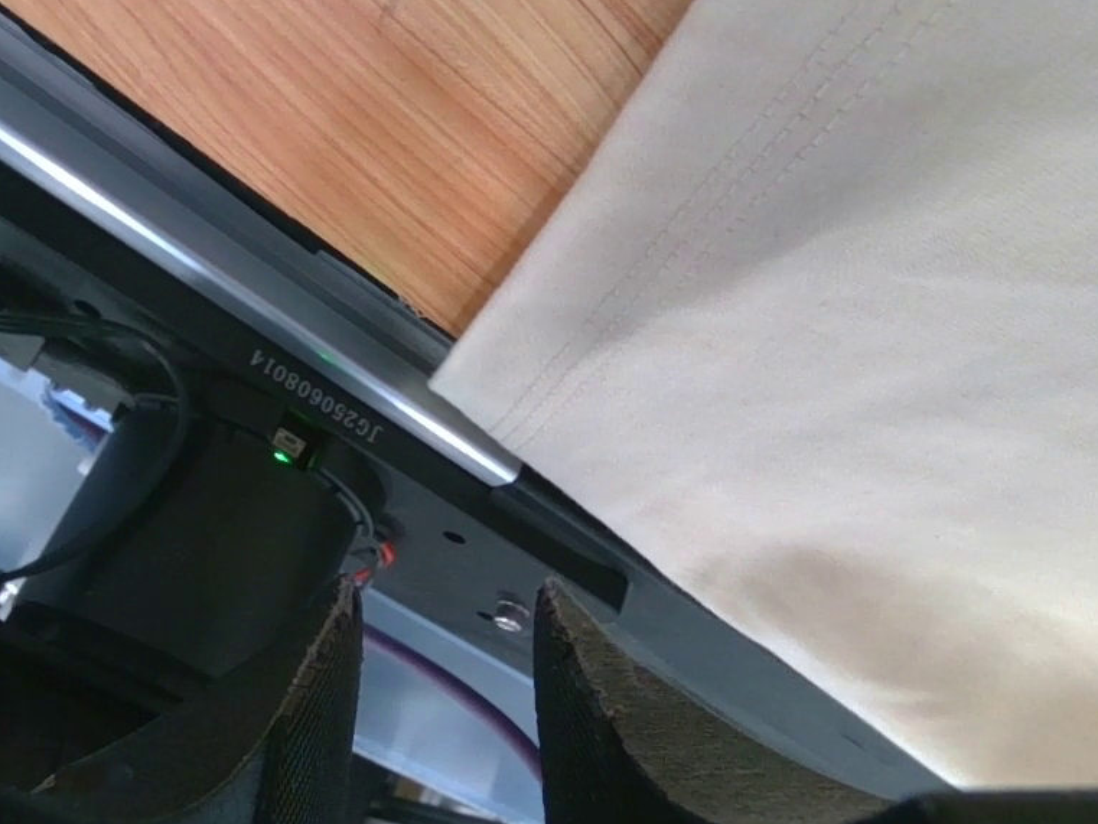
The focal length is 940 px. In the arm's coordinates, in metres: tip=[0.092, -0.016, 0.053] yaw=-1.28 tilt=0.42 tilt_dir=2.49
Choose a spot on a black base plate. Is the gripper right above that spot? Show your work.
Black base plate: at (217, 358)
Spot straight below the gripper: (537, 362)
Gap right in the image ≈ -0.068 m
Gap up in the image ≈ -0.027 m
Image right, in the arm's axes = (cos(yaw), sin(yaw)) = (cos(-1.28), sin(-1.28)) = (0.287, -0.958)
Image up, in the arm's axes = (-sin(yaw), cos(yaw)) = (0.958, 0.287)
Move = gap right × image right + gap up × image up = -0.068 × (0.287, -0.958) + (-0.027) × (0.958, 0.287) = (-0.045, 0.057) m
Target = tip + move = (0.092, -0.016) + (-0.045, 0.057) = (0.047, 0.041) m
Length of the move = √((-0.045)² + 0.057²) = 0.073 m
Lined up (within 0.02 m)? 0.073 ≥ 0.02, so no
